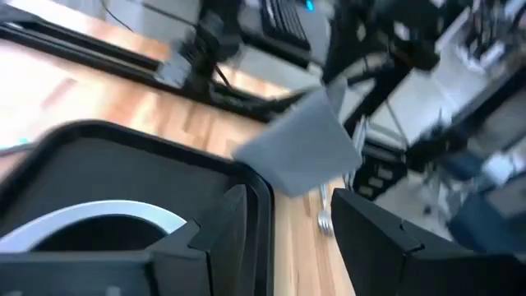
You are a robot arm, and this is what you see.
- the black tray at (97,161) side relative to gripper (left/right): left
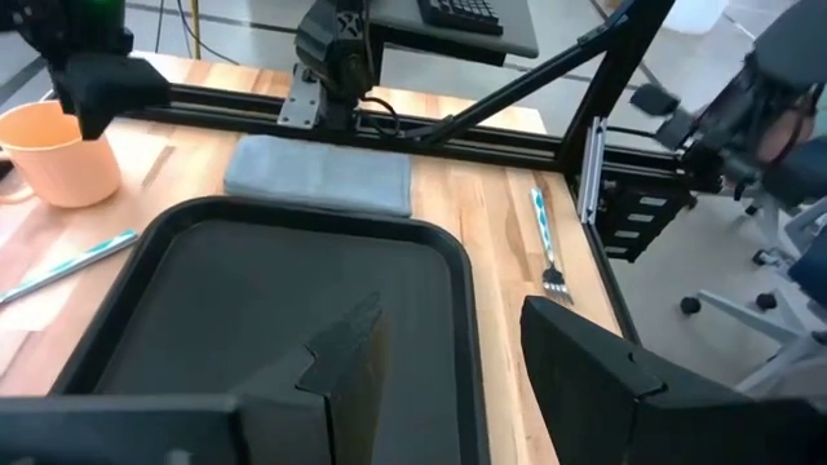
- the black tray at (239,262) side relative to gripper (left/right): left
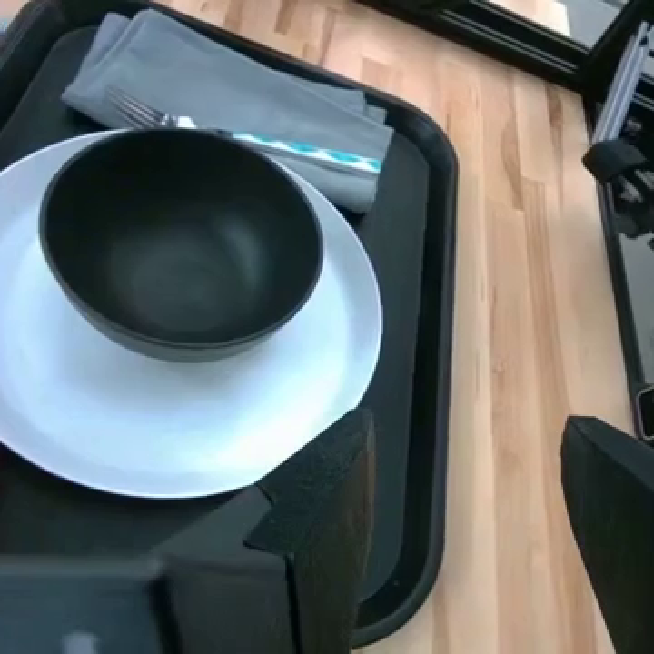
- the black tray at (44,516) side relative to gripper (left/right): left
